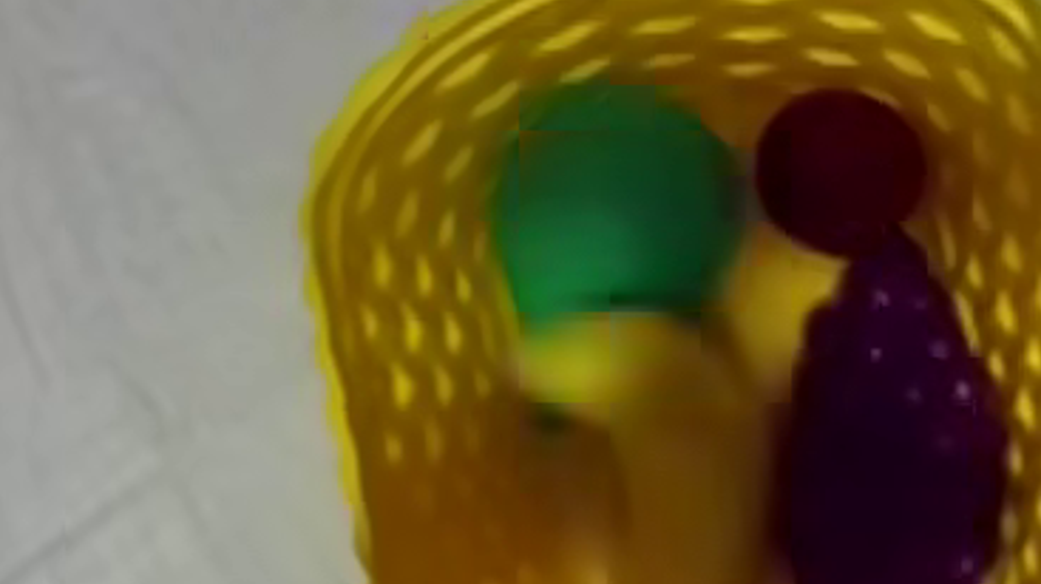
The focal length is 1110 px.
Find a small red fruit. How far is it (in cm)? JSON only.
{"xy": [843, 157], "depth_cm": 29.7}
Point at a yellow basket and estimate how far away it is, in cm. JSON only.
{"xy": [378, 369], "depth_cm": 24.0}
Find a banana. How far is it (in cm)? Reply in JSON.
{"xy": [667, 469], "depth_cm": 28.5}
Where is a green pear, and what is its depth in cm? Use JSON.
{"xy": [611, 199], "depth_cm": 27.4}
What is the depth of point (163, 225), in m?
0.339
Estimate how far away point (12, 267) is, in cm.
34.1
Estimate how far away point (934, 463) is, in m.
0.286
